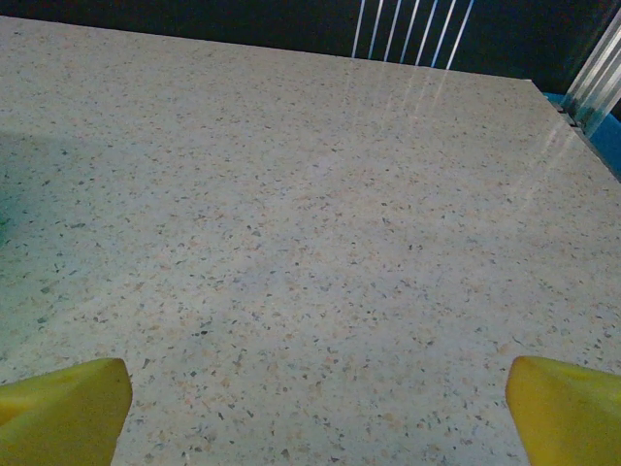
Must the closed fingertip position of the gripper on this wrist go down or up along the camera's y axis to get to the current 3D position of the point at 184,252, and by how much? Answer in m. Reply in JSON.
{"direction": "up", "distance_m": 0.026}

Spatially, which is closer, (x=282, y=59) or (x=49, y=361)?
(x=49, y=361)

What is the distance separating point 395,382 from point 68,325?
0.154 m

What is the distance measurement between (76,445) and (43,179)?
21.7 centimetres

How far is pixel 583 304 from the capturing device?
22.0 cm

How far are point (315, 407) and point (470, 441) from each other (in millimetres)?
67

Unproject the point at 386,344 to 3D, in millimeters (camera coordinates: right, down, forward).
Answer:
(37, 53, 188)

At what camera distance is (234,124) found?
0.303 meters

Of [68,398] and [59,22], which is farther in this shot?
[59,22]

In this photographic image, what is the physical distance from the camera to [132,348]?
0.171 metres

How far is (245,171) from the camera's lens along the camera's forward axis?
0.266 metres

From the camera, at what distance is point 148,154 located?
0.266m

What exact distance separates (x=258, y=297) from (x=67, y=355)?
0.291 feet

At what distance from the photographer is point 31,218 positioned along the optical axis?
21.5 cm

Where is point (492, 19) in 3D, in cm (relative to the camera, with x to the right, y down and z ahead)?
(19.0, -22.9, 39.7)

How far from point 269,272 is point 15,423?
0.490 ft

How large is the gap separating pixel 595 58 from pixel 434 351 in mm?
426

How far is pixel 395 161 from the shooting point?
29.4cm

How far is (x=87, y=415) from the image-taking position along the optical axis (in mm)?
78

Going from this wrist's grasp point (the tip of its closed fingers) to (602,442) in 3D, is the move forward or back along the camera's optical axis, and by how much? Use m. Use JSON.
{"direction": "back", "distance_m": 0.028}

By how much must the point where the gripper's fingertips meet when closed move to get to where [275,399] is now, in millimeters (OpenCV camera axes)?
(-17, 36, 71)

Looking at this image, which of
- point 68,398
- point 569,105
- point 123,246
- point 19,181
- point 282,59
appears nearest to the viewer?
point 68,398

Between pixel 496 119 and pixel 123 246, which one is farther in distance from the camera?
pixel 496 119

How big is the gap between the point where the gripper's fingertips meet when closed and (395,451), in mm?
88

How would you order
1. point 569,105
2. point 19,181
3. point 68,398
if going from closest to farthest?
point 68,398
point 19,181
point 569,105

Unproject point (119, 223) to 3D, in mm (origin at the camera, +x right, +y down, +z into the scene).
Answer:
(-112, -8, 220)

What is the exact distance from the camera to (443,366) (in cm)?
18.3
